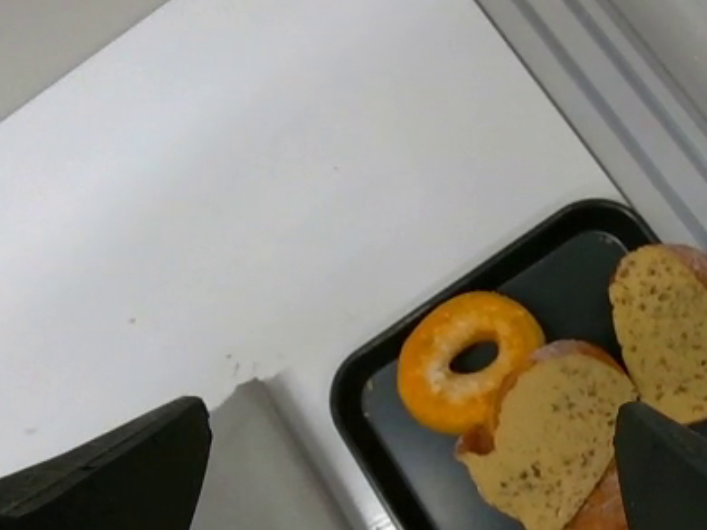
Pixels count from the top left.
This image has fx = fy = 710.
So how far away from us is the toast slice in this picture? 16.6 in
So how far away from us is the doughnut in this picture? 18.7 in
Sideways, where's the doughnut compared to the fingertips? right by 1.1 in
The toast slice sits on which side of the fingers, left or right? right
